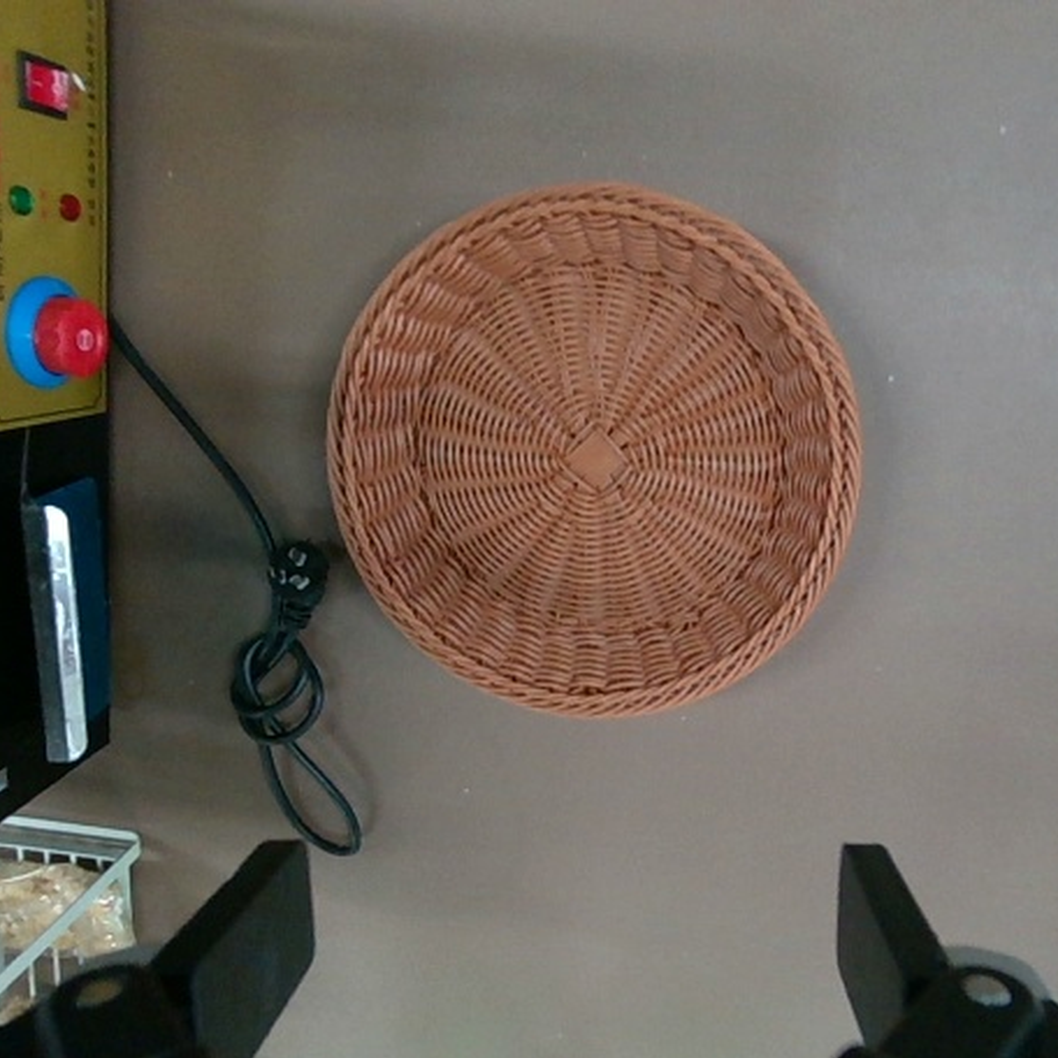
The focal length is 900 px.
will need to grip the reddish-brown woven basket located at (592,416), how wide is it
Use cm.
29.0 centimeters.
